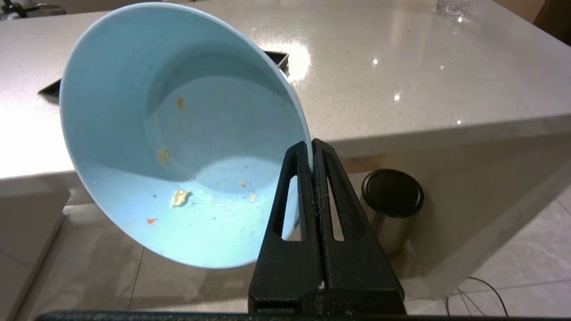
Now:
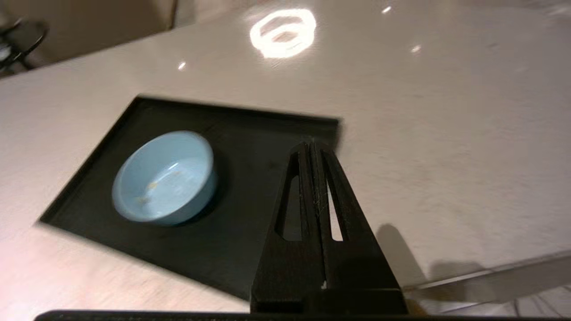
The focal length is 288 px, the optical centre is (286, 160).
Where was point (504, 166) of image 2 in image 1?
[401, 90]
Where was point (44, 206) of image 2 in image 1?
[42, 84]
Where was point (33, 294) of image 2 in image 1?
[21, 130]
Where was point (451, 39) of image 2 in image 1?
[389, 25]
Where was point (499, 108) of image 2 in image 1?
[409, 62]
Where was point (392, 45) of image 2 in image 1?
[346, 23]
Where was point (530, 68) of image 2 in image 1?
[437, 45]
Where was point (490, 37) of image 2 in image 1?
[417, 27]
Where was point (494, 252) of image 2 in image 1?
[378, 131]
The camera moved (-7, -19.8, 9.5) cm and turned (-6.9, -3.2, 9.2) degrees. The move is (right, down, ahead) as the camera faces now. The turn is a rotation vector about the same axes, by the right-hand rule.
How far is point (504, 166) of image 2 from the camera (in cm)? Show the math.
In image 1: (401, 90)
Lens distortion: small
Corrected for the turn = (401, 90) rotated by (6.9, 3.2, -9.2) degrees = (409, 30)
Parallax in y = 30 − 166 = -136 px
Pixels from centre = 30 − 160 = -130 px
Depth = (focal length × move down − pixels from centre × move ahead) ÷ parallax = (288 × (-19.8) − (-130) × 9.5) ÷ (-136) = (-5702.4 − (-1235)) ÷ (-136) = -4467.4 ÷ (-136) = 32.8 cm
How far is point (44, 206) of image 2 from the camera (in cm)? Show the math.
In image 1: (42, 84)
Lens distortion: small
Corrected for the turn = (42, 84) rotated by (6.9, 3.2, -9.2) degrees = (50, 89)
Parallax in y = 89 − 206 = -117 px
Pixels from centre = 89 − 160 = -71 px
Depth = (focal length × move down − pixels from centre × move ahead) ÷ parallax = (288 × (-19.8) − (-71) × 9.5) ÷ (-117) = (-5702.4 − (-674.5)) ÷ (-117) = -5027.9 ÷ (-117) = 43.0 cm
